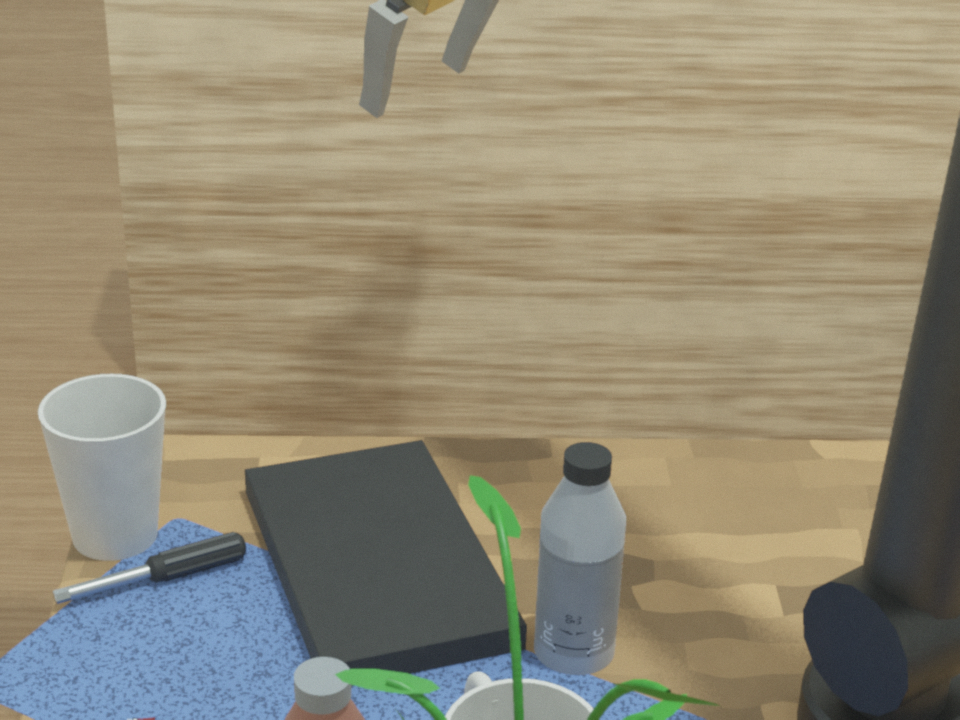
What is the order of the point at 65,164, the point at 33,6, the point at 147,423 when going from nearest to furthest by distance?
the point at 147,423 → the point at 65,164 → the point at 33,6

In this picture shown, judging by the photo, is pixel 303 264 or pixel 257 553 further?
pixel 303 264

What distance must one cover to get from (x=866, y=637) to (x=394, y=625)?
307mm

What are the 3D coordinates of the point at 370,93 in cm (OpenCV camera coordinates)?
(-8.1, -19.7, 127.5)

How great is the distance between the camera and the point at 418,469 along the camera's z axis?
1.285m

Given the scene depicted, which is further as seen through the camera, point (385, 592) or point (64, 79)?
point (64, 79)

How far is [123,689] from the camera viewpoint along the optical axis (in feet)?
3.620

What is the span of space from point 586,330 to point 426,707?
957mm

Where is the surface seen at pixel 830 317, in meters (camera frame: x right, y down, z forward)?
(0.319, -0.039, 1.573)

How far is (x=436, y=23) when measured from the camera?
55.90 inches

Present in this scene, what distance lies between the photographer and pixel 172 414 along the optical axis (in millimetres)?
1608

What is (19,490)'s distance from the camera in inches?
95.90

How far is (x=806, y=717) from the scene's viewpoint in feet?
3.499

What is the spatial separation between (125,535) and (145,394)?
100 millimetres

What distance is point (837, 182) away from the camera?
4.934 feet

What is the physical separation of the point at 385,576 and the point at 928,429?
1.323ft

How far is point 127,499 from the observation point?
1.188 metres

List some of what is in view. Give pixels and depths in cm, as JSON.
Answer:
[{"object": "screwdriver", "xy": [165, 566], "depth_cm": 118.8}, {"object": "bottle", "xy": [580, 565], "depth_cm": 108.1}]
